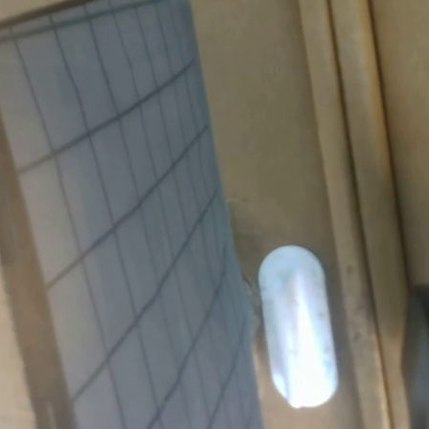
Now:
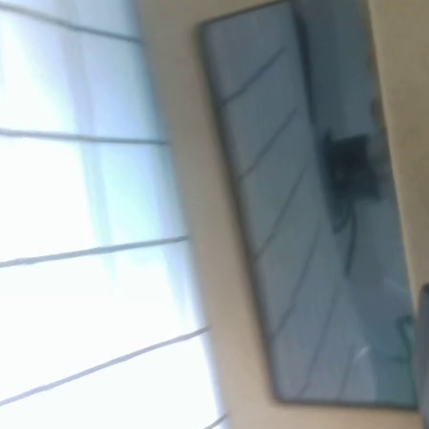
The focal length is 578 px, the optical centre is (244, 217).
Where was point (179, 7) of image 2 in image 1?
out of view
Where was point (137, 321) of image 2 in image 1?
out of view
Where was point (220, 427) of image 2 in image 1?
out of view
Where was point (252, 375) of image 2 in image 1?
out of view
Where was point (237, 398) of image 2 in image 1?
out of view
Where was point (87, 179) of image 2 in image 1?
out of view
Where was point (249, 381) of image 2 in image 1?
out of view
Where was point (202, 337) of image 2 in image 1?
out of view
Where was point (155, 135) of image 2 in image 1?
out of view
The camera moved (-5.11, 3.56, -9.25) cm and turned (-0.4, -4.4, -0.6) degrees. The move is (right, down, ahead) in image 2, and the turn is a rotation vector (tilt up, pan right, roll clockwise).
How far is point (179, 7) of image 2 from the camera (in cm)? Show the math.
Same point in image 1: out of view, so can't triangulate
Estimated depth ≈ 27.0 cm
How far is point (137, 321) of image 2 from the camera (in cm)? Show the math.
Same point in image 1: out of view, so can't triangulate
Estimated depth ≈ 27.2 cm
